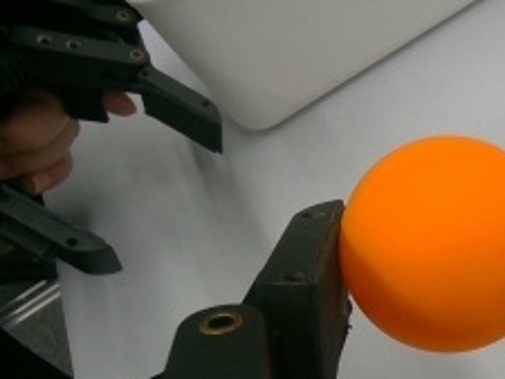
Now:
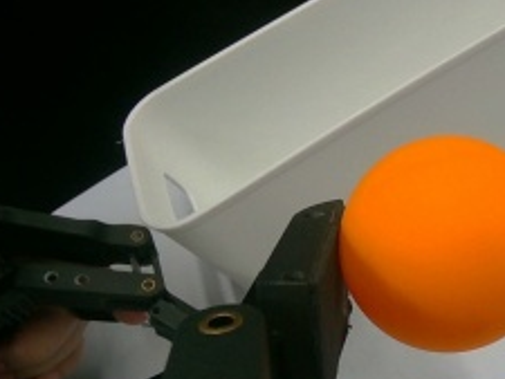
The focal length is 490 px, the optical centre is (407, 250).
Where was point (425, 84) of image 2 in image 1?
out of view
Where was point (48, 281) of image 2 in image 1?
[41, 43]
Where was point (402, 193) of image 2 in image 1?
moved
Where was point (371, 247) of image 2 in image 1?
moved
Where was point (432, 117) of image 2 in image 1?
out of view
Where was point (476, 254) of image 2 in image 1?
moved
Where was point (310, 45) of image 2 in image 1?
out of view
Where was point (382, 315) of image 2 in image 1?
on the gripper
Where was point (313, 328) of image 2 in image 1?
on the gripper
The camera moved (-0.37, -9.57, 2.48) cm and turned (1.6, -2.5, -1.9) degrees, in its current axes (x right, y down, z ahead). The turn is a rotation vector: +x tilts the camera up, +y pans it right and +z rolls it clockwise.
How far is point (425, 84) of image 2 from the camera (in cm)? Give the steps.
In image 1: out of view, so can't triangulate
Estimated depth: about 19.7 cm
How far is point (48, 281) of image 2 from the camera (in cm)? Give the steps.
In image 1: (41, 43)
Lens distortion: small
Without the rotation = (41, 43) rotated by (-1.6, 2.5, 1.9) degrees = (84, 54)
Disparity in y = 54 - 281 = -227 px
Pixels from centre = 54 - 250 = -196 px
Depth = (focal length * move down - pixels from centre * move ahead) / disparity = (490 * (-9.57) - (-196) * 2.48) / (-227) = (-4689.3 - (-486.08)) / (-227) = -4203.22 / (-227) = 18.5 cm
